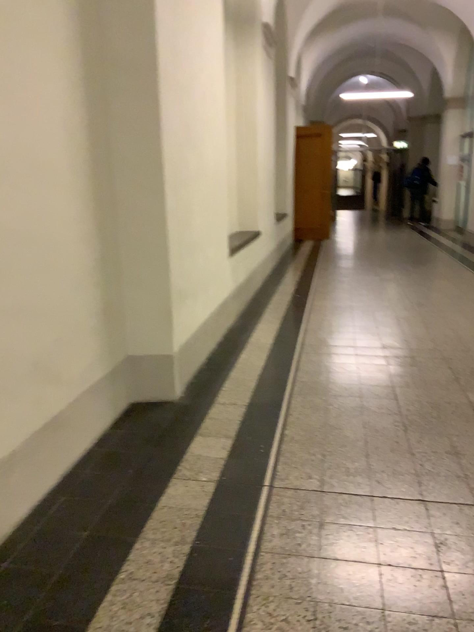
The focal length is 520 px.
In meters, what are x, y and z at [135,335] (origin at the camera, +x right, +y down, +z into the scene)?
(-0.57, 0.15, 3.00)

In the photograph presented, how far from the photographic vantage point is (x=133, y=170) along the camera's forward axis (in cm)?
284

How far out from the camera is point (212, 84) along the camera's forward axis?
3574mm

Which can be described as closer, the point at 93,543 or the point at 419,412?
the point at 93,543

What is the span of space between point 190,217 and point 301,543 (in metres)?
2.16

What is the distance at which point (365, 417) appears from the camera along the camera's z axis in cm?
286

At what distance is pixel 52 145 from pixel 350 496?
1895mm

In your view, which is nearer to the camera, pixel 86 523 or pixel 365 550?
pixel 365 550

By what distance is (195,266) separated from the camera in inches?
139

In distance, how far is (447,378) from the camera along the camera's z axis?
352cm

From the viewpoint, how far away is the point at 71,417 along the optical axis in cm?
239

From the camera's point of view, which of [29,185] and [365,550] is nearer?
[365,550]

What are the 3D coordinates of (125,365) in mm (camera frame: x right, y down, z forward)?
(-632, 323, 3006)

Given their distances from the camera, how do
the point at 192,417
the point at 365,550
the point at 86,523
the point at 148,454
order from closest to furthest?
the point at 365,550 → the point at 86,523 → the point at 148,454 → the point at 192,417

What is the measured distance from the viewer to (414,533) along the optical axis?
75.4 inches

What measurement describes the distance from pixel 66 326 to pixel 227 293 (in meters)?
2.23

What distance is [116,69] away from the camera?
2721mm

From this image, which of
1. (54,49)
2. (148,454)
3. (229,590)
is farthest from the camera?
(148,454)

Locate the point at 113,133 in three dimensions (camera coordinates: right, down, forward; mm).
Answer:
(-654, -939, 2797)

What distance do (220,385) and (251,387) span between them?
0.68 feet

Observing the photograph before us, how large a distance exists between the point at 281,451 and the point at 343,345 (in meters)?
1.74

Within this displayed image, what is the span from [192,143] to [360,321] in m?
2.31

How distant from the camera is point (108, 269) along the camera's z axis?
2.81 meters
